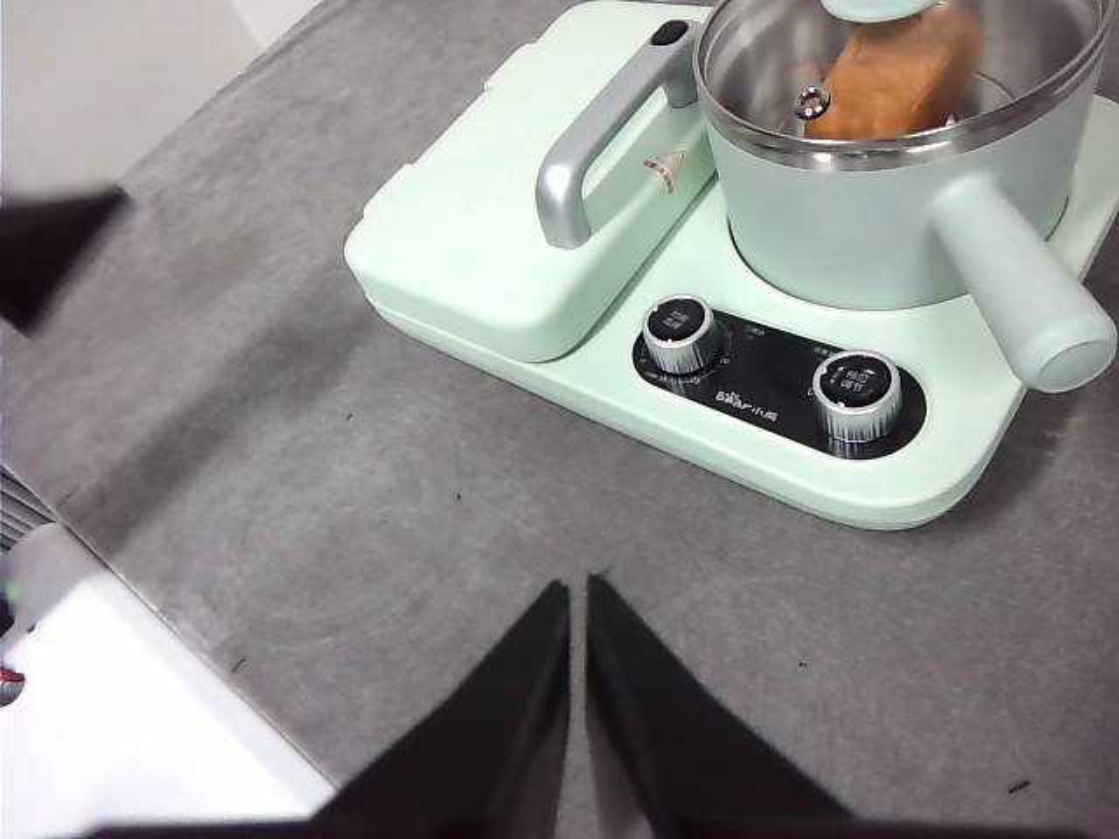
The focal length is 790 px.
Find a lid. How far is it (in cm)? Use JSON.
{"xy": [766, 53], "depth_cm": 35.7}
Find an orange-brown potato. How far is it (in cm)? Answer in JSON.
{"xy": [899, 77], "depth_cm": 31.7}
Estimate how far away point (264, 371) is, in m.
0.556
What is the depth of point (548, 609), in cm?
11.1
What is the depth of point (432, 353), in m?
0.512
